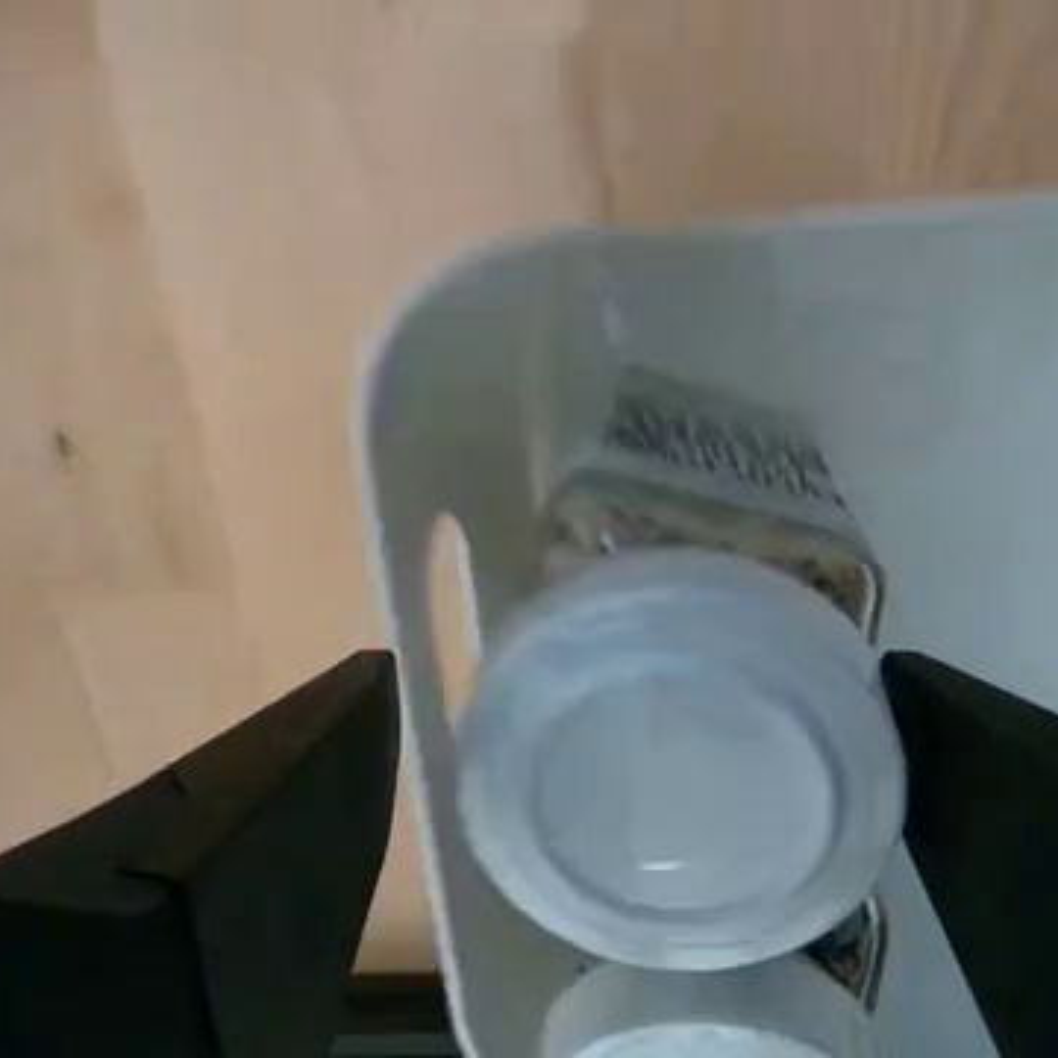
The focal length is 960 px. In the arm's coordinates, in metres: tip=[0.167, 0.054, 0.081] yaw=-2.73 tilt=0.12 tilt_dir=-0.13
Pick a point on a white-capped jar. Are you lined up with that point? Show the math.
White-capped jar: at (683, 753)
Spot straight below the gripper: (645, 705)
Error right in the image ≈ 0.004 m
Error up in the image ≈ 0.005 m (as if seen from straight overhead; perspective puts the point's pixel below the landing spot)
Image right, in the arm's axes = (cos(yaw), sin(yaw)) = (cos(-2.73), sin(-2.73)) = (-0.916, -0.400)
Image up, in the arm's axes = (-sin(yaw), cos(yaw)) = (0.400, -0.916)
Move = error right · image right + error up · image up = 0.004 · (-0.916, -0.400) + 0.005 · (0.400, -0.916) = (-0.002, -0.006) m
Target = tip + move = (0.167, 0.054) + (-0.002, -0.006) = (0.165, 0.048) m
Distance to move = √((-0.002)² + (-0.006)²) = 0.006 m
Lined up (within 0.02 m)? 0.006 < 0.02, so yes
